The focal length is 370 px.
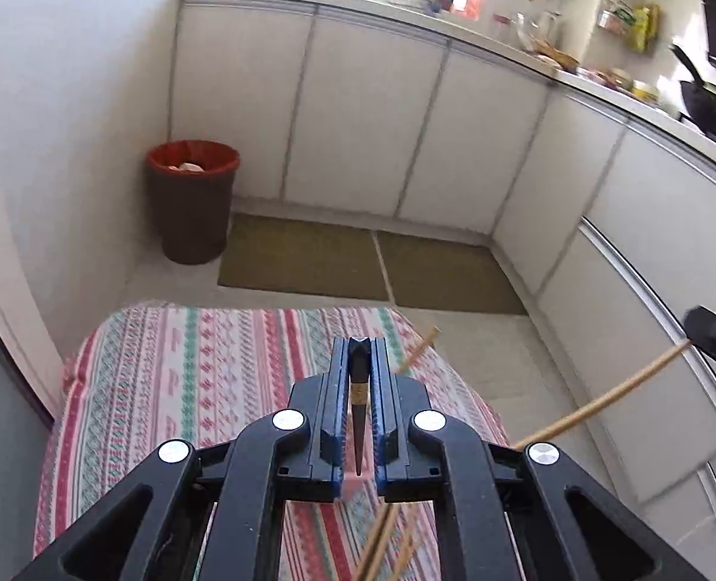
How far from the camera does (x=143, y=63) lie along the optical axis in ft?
2.118

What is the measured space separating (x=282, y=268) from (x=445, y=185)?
0.621 m

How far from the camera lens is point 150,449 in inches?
13.94

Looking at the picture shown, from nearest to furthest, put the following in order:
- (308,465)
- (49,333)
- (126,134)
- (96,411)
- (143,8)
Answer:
(308,465) → (96,411) → (49,333) → (143,8) → (126,134)

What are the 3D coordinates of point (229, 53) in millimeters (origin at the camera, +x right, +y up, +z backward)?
(-369, 664, -834)

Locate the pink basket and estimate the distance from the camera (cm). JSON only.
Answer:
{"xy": [191, 201], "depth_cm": 85.2}

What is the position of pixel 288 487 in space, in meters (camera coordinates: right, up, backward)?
(-0.014, -0.041, -0.067)

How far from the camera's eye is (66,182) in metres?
0.482

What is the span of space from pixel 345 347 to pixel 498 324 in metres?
1.084

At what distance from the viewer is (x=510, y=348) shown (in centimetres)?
102.6

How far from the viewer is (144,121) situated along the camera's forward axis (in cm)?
76.1

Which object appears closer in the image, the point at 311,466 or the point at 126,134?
the point at 311,466

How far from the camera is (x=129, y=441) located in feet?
1.153

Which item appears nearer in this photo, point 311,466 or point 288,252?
point 311,466

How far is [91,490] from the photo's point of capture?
0.933 ft

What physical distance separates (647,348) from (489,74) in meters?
0.909

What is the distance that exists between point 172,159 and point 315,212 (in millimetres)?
527

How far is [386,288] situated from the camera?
111.3cm
